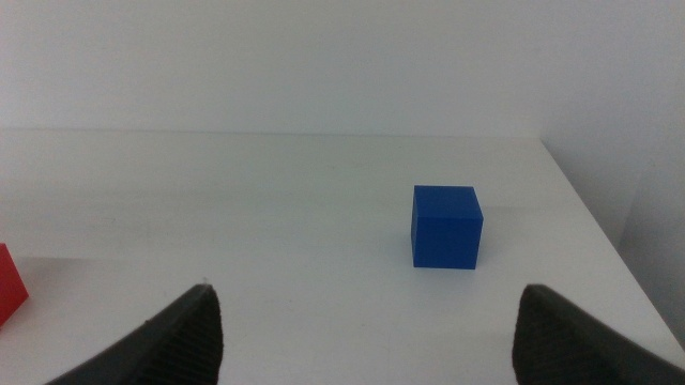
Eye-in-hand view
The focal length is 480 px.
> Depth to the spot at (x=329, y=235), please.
439 millimetres
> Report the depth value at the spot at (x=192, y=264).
401 millimetres
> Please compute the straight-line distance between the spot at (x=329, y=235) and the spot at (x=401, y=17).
288 millimetres
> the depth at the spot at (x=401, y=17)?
569 millimetres
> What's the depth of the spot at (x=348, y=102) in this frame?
624 millimetres
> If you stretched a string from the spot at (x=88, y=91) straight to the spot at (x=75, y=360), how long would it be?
435 millimetres
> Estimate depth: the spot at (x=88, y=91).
639 millimetres
